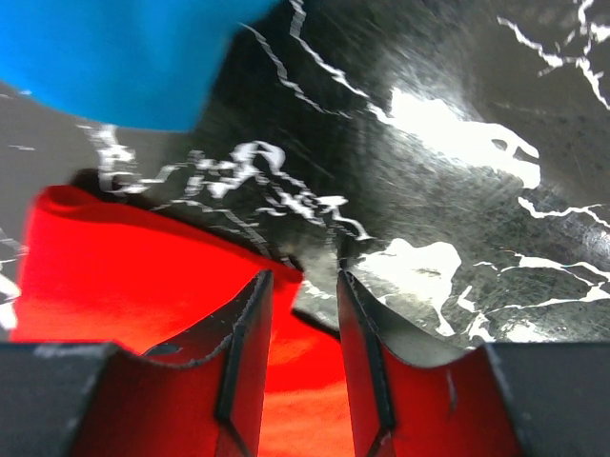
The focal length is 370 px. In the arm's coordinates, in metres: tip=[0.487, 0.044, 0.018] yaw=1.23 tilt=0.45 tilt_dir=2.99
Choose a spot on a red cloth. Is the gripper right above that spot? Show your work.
Red cloth: pixel (126, 275)
Going straight down, the gripper lands at: (306, 270)
Gap right in the image ≈ -0.077 m
Gap up in the image ≈ -0.003 m
Image right, in the arm's axes = (cos(yaw), sin(yaw)) = (cos(1.23), sin(1.23)) = (0.334, 0.942)
Image up, in the arm's axes = (-sin(yaw), cos(yaw)) = (-0.942, 0.334)
Move = gap right * image right + gap up * image up = -0.077 * (0.334, 0.942) + (-0.003) * (-0.942, 0.334) = (-0.023, -0.074) m
Target = tip + move = (0.487, 0.044) + (-0.023, -0.074) = (0.464, -0.030) m
Length of the move = sqrt((-0.023)^2 + (-0.074)^2) = 0.077 m
Lined up (within 0.02 m)? 0.077 >= 0.02, so no
